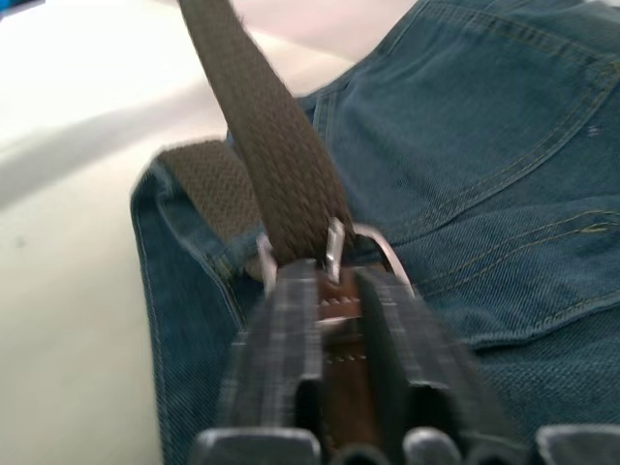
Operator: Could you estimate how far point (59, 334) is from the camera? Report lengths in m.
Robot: Looks like 0.159 m.
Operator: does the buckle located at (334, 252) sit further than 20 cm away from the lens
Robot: no
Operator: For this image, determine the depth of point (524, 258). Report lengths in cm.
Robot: 15.0 cm.
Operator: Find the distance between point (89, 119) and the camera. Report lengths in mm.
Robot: It's 291 mm away.
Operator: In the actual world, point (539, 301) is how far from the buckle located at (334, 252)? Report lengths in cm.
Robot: Straight line: 8.5 cm.
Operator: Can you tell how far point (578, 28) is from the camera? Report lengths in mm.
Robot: Depth: 215 mm.
